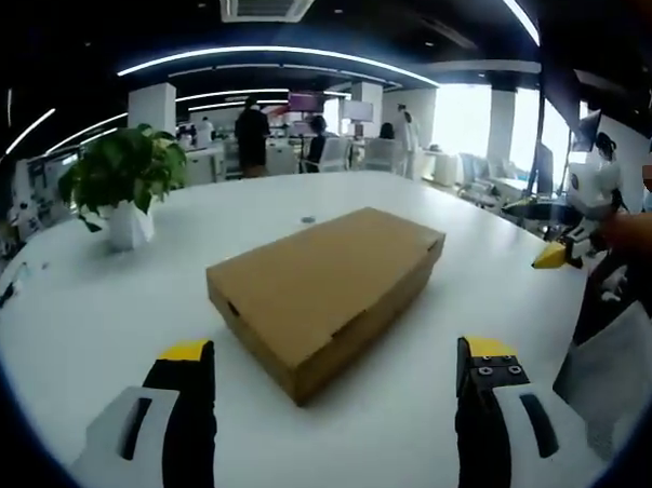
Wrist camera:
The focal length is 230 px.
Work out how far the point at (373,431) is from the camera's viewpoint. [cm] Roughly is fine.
Somewhere near 15cm.

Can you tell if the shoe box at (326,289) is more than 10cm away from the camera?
Yes.

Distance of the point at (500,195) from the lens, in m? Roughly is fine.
2.33m, roughly.

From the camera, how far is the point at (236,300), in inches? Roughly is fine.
Close to 7in.

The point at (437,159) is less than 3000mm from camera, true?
No.

